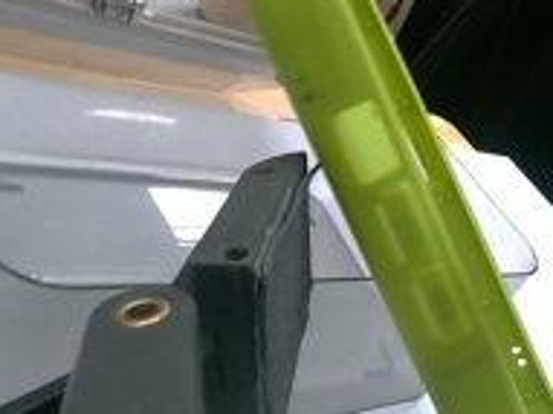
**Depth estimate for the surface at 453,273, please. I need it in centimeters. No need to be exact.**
9 centimeters

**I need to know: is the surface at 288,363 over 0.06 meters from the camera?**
yes

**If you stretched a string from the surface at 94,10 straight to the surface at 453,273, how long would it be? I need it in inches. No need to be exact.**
10 inches

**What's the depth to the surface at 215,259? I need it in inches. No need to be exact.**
3 inches

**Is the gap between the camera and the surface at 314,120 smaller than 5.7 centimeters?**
no

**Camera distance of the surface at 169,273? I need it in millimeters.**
322 millimeters

